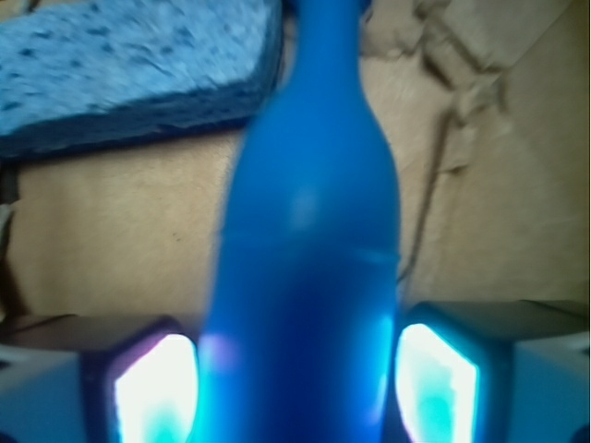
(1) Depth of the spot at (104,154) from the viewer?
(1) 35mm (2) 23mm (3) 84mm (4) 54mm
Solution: (3) 84mm
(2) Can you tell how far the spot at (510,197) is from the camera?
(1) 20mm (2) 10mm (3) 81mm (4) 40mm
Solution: (3) 81mm
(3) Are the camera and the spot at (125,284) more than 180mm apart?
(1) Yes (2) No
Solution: (2) No
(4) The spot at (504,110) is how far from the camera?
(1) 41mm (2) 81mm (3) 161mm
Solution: (2) 81mm
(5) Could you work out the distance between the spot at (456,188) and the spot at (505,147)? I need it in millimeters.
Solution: 19mm.
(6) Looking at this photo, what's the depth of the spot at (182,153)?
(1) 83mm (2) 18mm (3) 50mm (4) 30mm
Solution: (1) 83mm
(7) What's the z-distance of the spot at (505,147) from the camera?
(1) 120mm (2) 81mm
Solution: (2) 81mm
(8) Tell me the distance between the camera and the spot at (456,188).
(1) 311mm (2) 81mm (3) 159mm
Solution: (2) 81mm
